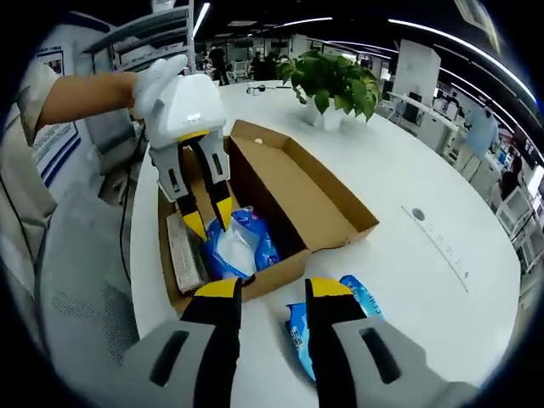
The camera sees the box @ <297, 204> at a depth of 9.7 inches.
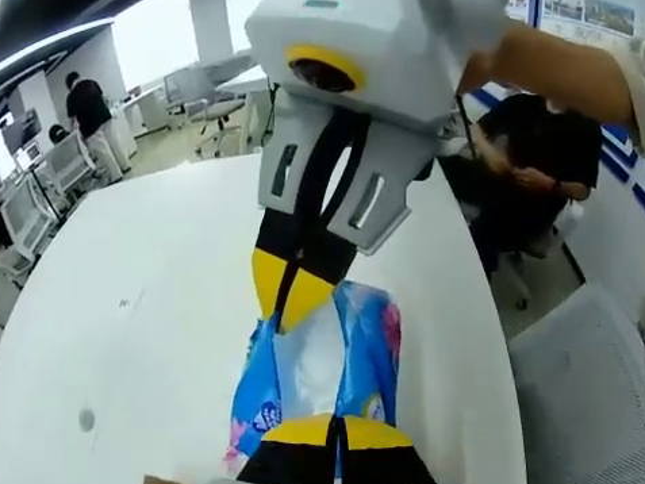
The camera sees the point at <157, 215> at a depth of 23.1 inches.
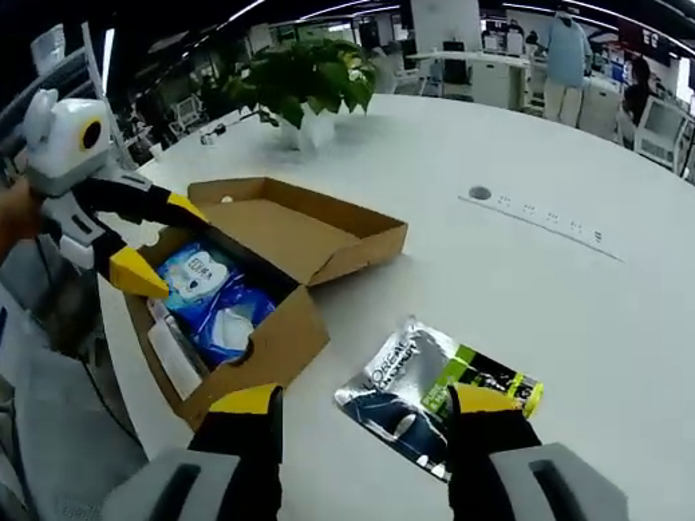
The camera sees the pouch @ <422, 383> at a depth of 9.2 inches.
